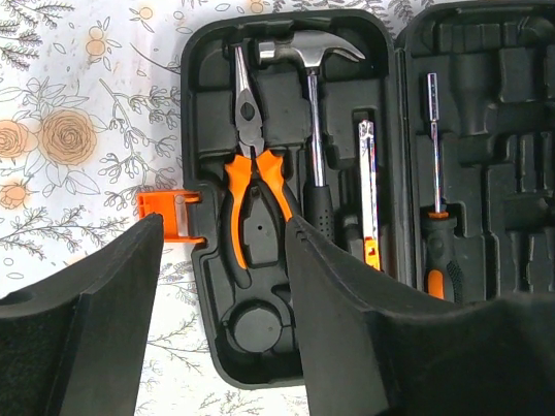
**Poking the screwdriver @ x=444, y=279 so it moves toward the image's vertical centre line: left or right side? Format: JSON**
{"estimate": "right"}

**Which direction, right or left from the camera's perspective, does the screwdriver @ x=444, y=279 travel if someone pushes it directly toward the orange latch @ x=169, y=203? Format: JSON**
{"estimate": "left"}

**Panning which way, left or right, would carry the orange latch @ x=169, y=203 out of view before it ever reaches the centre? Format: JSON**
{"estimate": "right"}

